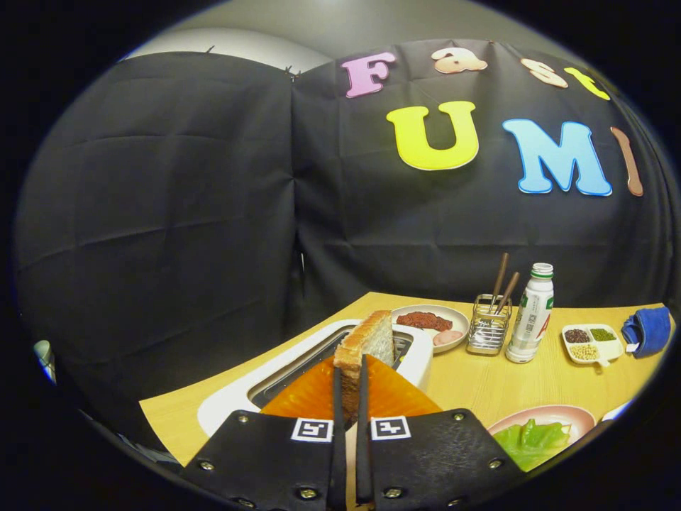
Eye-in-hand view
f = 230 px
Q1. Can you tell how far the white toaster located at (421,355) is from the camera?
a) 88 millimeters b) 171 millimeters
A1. b)

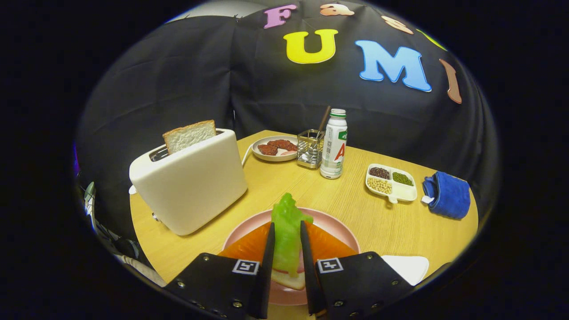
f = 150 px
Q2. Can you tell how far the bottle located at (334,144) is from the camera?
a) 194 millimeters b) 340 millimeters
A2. b)

